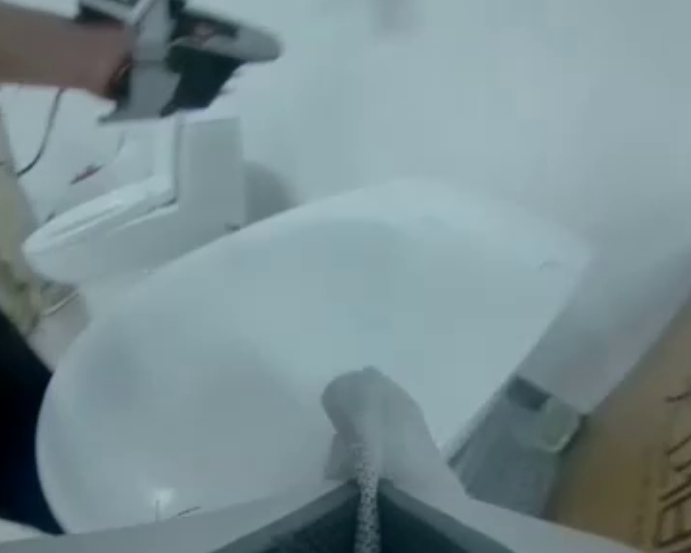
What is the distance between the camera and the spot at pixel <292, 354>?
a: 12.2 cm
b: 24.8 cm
b
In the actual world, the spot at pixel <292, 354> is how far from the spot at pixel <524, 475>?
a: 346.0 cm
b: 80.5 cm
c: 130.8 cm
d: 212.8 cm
b
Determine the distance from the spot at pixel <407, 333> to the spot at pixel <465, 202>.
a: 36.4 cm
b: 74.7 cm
a
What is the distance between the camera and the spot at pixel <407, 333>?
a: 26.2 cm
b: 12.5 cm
a
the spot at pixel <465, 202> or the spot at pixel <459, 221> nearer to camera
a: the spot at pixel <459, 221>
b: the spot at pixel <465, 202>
a
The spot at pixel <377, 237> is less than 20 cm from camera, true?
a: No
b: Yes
a
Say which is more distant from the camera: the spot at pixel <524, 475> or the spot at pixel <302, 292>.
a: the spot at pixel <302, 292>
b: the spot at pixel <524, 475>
b
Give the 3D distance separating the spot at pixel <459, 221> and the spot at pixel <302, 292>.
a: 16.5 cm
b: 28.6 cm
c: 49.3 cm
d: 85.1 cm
b
